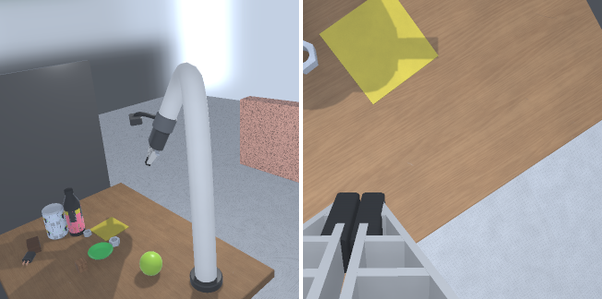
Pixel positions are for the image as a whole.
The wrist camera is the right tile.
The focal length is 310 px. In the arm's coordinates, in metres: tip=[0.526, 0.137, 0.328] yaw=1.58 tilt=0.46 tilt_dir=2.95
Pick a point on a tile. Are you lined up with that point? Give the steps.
Tile: pixel (379, 46)
Where the gripper would land: (372, 180)
Offset right in the image ≈ 0.008 m
Offset up in the image ≈ 0.163 m
Image right, in the arm's axes = (cos(yaw), sin(yaw)) = (cos(1.58), sin(1.58)) = (-0.009, 1.000)
Image up, in the arm's axes = (-sin(yaw), cos(yaw)) = (-1.000, -0.009)
Move = offset right × image right + offset up × image up = 0.008 × (-0.009, 1.000) + 0.163 × (-1.000, -0.009) = (-0.163, 0.007) m
New position = tip + move = (0.526, 0.137) + (-0.163, 0.007) = (0.363, 0.144) m
Distance to move = √((-0.163)² + 0.007²) = 0.163 m
Lined up (within 0.02 m)? 0.163 ≥ 0.02, so no
